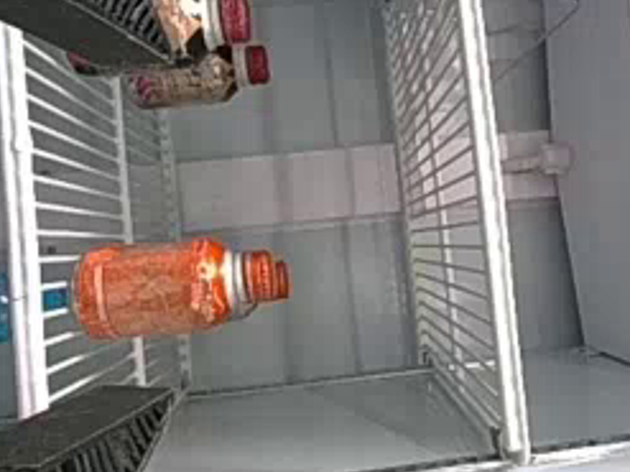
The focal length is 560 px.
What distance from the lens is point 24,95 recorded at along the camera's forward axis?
0.346 m

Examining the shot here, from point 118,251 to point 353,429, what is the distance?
241mm

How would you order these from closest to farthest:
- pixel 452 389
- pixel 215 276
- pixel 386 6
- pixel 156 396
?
pixel 156 396
pixel 215 276
pixel 452 389
pixel 386 6

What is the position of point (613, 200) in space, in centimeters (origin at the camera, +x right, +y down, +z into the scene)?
(30.8, -3.7, 54.1)

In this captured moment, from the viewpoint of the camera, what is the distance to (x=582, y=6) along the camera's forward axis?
0.564 meters

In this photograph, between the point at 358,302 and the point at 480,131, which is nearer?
the point at 480,131

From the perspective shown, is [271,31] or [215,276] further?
[271,31]

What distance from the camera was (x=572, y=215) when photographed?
0.631 metres

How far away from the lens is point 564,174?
2.093 feet

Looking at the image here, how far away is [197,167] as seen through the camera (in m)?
0.674

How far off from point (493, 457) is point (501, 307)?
0.376ft

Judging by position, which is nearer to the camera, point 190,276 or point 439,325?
point 190,276

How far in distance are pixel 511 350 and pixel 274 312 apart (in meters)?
0.398

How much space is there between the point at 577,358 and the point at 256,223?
1.333 feet

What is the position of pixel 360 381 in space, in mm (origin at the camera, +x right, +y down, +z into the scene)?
(54, 166, 635)

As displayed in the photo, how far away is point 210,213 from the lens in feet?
2.211

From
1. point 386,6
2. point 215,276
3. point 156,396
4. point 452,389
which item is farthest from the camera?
point 386,6

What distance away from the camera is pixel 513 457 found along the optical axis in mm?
341

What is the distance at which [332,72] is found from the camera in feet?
2.263

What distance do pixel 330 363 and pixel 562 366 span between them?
0.894ft

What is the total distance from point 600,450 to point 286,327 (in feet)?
1.326

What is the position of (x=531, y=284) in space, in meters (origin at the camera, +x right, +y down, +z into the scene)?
(0.274, 0.061, 0.677)

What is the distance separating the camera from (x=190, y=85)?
0.524 metres
